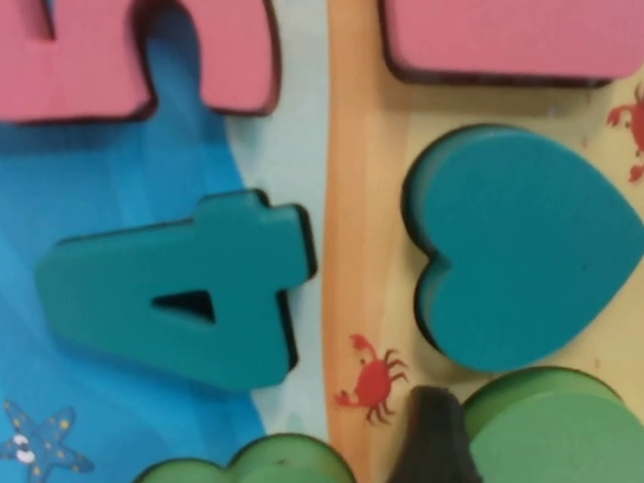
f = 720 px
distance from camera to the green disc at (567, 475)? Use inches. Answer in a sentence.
The green disc at (567, 475) appears at a camera distance of 4.8 in.

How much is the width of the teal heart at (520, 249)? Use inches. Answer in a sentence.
The teal heart at (520, 249) is approximately 1.5 in in width.

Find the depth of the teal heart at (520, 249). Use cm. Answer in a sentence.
Along the camera's viewing axis, the teal heart at (520, 249) is 10.9 cm out.

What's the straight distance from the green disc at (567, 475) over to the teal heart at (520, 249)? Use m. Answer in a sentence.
The 3D distance between the green disc at (567, 475) and the teal heart at (520, 249) comes to 0.041 m.

